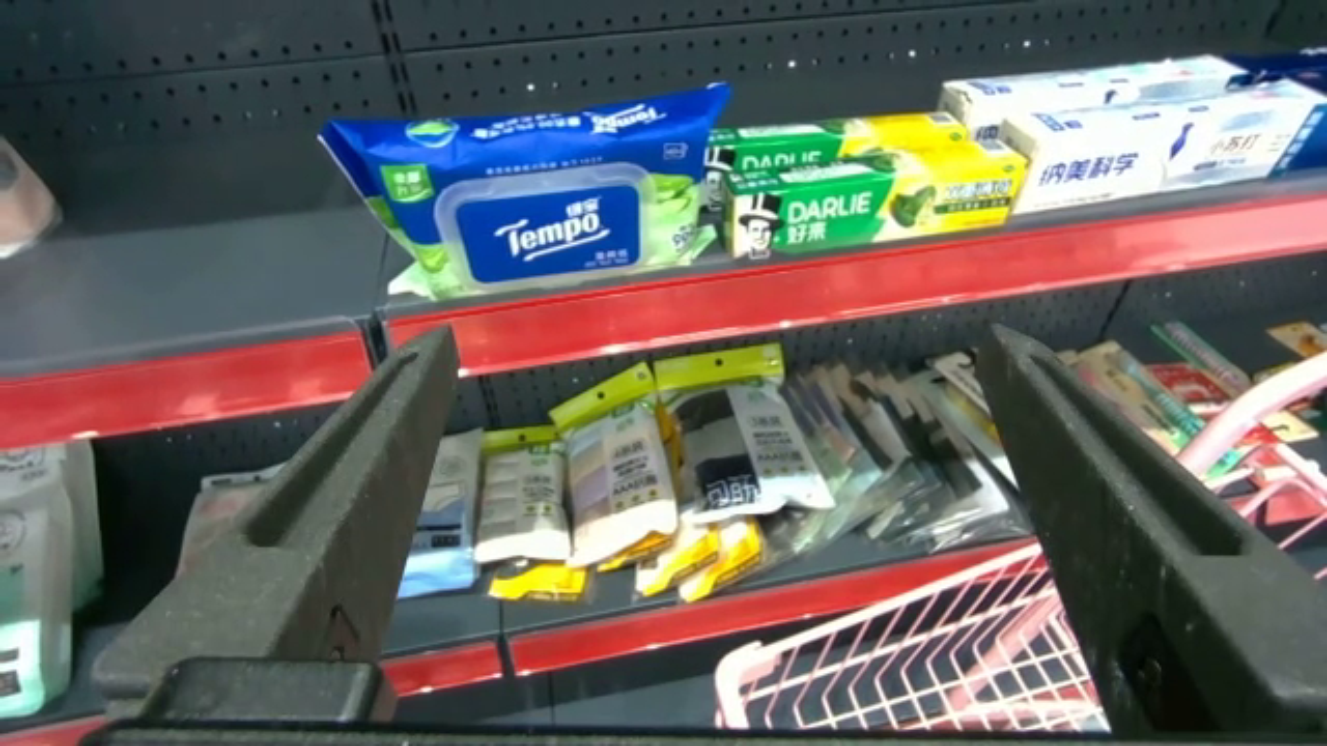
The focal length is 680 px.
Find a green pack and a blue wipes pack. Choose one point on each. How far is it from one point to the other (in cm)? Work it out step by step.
Green pack: pixel (803, 210), depth ≈ 44.2 cm
Blue wipes pack: pixel (531, 199), depth ≈ 36.5 cm
Difference across the image ≈ 16.2 cm
Depth difference = 44.2 − 36.5 = 7.7 cm
Total distance = √(difference across the image² + depth difference²) = √(16.2² + 7.7²) = 17.9 cm
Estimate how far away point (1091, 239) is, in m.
0.531
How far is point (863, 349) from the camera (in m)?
1.038
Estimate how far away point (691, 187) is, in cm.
38.6
